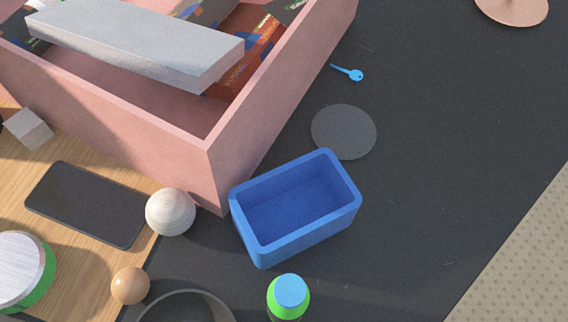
distance from camera to the ball @ (130, 285) in centimeters?
approx. 43.4 centimetres
Is the card @ (285, 10) in excess of 30 centimetres from the lens? Write 1 for yes and 0 for no.
1
how far is the box @ (140, 41) from the ball @ (130, 285) in real life
Report lengths in centimeters.
approx. 26.7 centimetres
how far past the box @ (140, 41) is pixel (284, 15), depth-wise
Report lengths in centimeters.
approx. 11.3 centimetres
Which is closest to the camera between pixel (193, 49) and pixel (256, 31)?
pixel (193, 49)
Please tell me whether pixel (508, 286) or pixel (233, 94) is farther from the camera.
pixel (508, 286)
